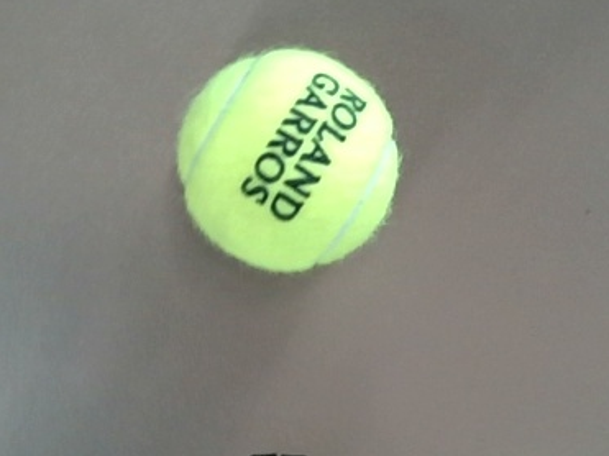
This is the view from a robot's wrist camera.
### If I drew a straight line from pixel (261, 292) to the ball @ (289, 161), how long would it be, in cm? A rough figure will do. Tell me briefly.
Approximately 8cm.

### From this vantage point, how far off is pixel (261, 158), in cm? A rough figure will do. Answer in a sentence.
It's 17cm away.

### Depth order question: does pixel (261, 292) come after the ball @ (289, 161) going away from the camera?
yes

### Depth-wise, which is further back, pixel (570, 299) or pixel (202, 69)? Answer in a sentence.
My answer is pixel (570, 299).

